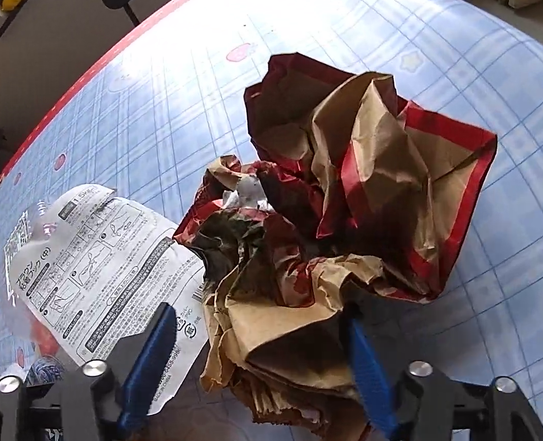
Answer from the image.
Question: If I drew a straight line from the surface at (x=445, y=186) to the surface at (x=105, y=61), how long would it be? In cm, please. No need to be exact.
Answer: 49 centimeters.

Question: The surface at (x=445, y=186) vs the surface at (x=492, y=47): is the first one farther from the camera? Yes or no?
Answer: No.

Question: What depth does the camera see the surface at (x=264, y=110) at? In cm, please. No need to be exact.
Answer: 14 centimeters.

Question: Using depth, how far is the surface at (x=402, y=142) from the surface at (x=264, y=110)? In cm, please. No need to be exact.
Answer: 6 centimeters.

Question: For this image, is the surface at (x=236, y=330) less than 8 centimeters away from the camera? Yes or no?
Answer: No.

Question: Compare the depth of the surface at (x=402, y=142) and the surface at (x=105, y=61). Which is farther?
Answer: The surface at (x=105, y=61).

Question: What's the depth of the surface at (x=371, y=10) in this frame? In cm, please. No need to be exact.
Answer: 19 centimeters.

